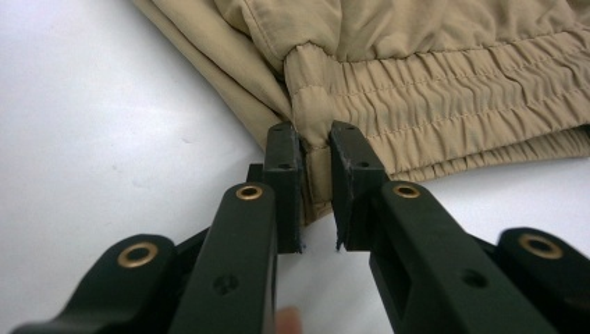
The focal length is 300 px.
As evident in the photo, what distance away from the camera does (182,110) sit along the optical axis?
123mm

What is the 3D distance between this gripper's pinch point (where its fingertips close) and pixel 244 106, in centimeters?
3.2

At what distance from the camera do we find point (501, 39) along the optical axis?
0.164 meters

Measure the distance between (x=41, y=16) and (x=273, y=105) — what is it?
117mm

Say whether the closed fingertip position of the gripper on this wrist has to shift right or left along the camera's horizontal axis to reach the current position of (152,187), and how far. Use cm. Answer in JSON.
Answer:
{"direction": "left", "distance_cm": 5.5}

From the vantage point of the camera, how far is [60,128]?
0.110 metres

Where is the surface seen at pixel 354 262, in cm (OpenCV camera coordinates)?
(2.0, 3.3, 10.5)

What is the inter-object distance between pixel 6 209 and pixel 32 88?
0.167 ft

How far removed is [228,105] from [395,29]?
0.293 ft

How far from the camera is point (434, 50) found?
15.2cm

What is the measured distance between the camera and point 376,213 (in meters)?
0.082

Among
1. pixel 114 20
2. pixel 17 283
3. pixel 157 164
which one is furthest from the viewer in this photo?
pixel 114 20

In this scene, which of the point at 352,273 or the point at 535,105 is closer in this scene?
the point at 352,273

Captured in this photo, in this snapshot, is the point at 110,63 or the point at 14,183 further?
the point at 110,63

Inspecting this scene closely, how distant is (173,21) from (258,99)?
44 millimetres

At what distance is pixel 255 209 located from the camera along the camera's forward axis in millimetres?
71

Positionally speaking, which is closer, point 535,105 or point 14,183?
point 14,183

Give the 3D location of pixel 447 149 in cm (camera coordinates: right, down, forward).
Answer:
(6.7, -0.8, 13.3)

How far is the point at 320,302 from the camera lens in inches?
3.80

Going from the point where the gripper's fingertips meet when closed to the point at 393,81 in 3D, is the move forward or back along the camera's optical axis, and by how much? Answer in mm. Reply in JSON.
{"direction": "forward", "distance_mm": 33}

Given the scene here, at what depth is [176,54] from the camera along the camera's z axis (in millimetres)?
138

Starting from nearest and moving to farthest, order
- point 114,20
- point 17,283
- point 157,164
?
point 17,283, point 157,164, point 114,20

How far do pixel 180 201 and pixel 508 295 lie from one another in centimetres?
9.4

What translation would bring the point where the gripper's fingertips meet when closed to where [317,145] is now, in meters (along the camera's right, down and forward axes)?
(0.003, -0.003, 0.001)

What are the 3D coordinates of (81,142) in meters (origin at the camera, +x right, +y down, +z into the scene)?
(-0.078, -0.009, 0.109)

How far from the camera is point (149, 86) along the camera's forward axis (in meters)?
0.126

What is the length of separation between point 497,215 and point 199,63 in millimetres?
138
